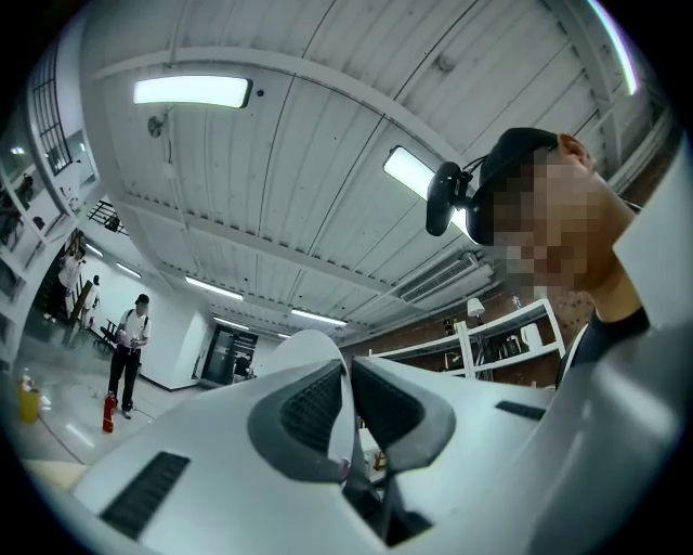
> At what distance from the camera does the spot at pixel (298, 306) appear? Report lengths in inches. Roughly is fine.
155in
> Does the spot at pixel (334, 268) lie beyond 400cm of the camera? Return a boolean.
false
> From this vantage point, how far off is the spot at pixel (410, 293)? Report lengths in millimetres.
2620mm
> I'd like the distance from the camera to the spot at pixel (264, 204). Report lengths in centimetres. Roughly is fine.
168cm
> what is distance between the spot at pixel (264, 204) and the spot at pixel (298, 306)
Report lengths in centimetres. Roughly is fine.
274cm
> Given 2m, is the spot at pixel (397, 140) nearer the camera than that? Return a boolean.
true
